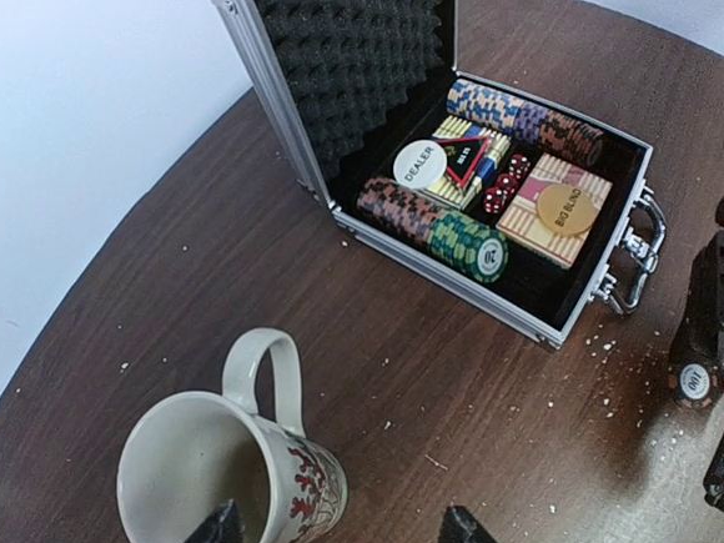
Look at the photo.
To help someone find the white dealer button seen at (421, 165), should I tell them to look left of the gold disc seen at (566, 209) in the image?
yes

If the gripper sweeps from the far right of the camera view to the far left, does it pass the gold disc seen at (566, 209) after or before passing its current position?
before

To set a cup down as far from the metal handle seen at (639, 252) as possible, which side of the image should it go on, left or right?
left

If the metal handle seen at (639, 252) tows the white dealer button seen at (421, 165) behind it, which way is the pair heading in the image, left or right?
right

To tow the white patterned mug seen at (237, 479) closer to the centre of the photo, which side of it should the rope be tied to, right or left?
right

